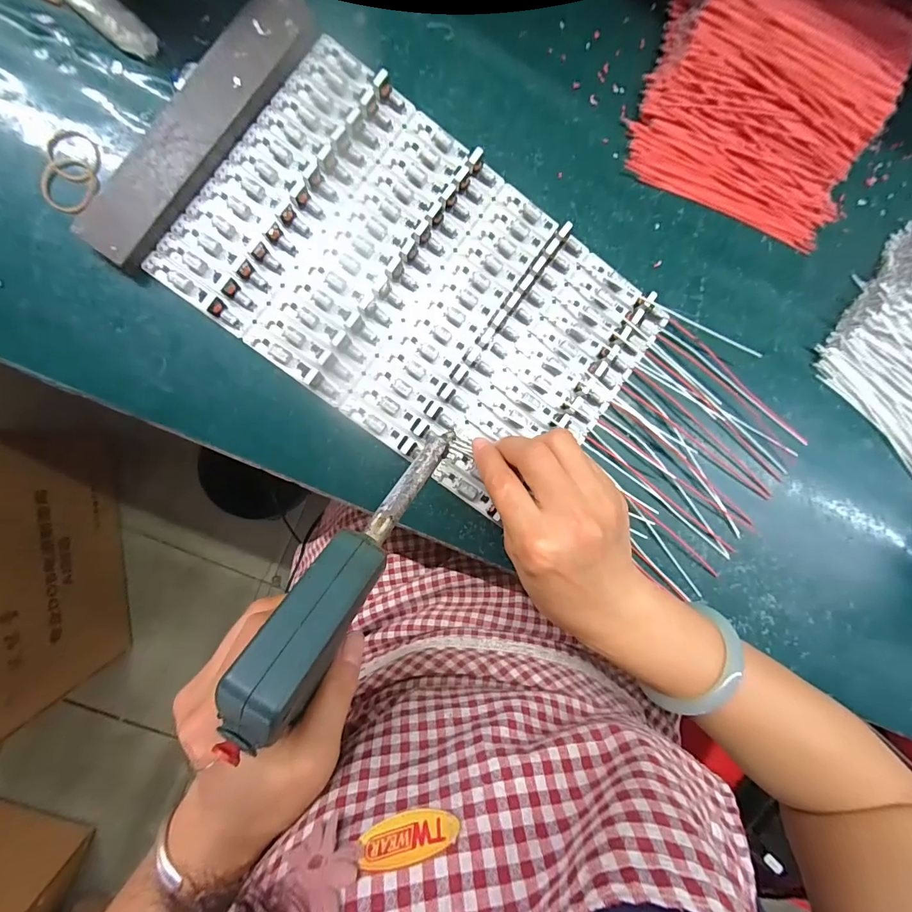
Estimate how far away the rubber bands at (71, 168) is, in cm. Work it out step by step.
Edge pixels: (70, 129), (70, 216)
Real size ≈ 5.2 cm
Size in the image = 216 - 129 = 87 px
Focal length ≈ 430 px
Distance from the camera = focal length × real size / size in the image = 430 × 5.2 / 87 = 25.7 cm
